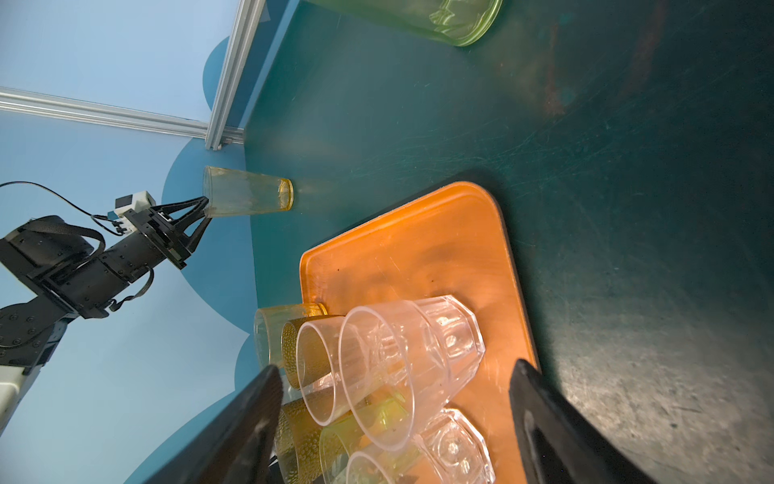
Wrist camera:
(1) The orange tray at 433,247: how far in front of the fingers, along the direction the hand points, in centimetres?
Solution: About 15.7 cm along the axis.
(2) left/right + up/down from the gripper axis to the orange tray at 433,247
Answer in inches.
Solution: It's 1.8 in right and 1.9 in down in the gripper's frame.
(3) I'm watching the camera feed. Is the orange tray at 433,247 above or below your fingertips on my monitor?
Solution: In the camera image, the orange tray at 433,247 is above the fingertips.
